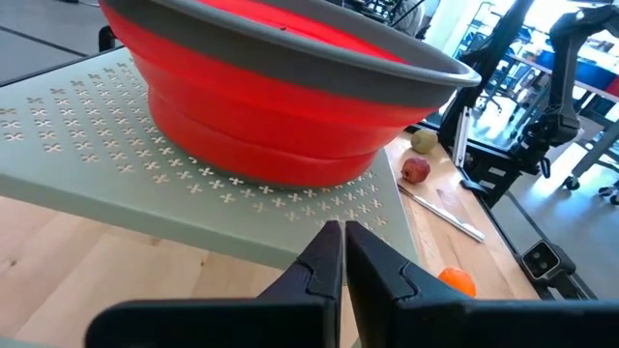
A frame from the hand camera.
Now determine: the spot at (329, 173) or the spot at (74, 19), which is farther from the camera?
spot at (74, 19)
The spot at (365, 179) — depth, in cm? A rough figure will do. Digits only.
21
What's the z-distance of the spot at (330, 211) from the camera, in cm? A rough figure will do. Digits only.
17
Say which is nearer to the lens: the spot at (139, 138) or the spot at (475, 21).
spot at (139, 138)
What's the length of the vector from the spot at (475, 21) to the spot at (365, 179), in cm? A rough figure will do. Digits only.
512
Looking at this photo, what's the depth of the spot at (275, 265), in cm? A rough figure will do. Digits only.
14
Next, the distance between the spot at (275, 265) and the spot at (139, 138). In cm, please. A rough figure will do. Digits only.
10
